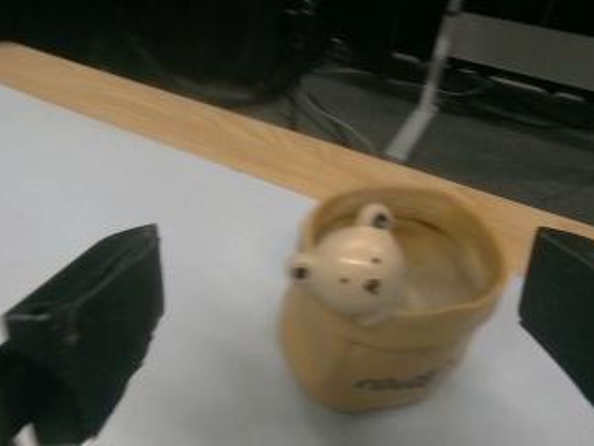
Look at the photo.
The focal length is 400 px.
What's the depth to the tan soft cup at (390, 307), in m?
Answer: 0.126 metres
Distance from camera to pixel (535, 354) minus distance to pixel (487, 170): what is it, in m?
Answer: -1.197 metres
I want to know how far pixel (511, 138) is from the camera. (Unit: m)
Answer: 1.546 metres
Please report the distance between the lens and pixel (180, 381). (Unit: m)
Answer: 0.188 metres
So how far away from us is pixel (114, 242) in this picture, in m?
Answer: 0.079 metres
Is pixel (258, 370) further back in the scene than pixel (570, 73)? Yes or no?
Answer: No
